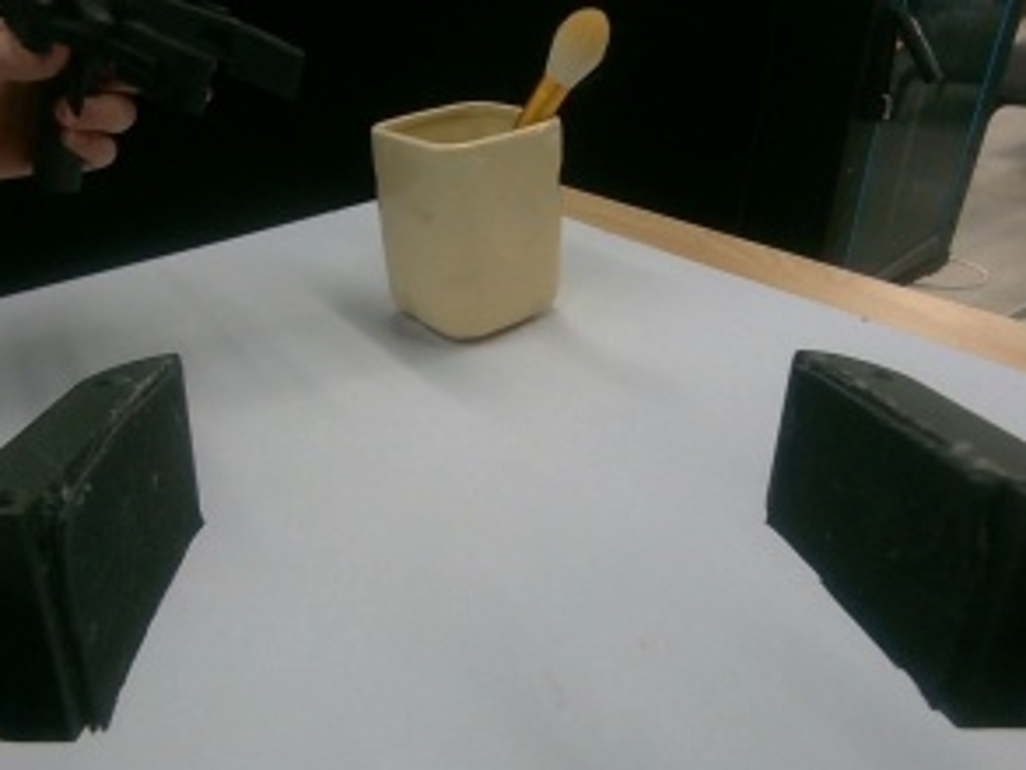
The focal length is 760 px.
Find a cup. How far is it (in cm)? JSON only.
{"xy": [463, 166], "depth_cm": 37.0}
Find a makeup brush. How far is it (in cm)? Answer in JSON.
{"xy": [583, 36], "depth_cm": 36.8}
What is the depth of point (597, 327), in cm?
43.7
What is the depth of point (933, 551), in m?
0.07
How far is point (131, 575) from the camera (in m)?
0.08
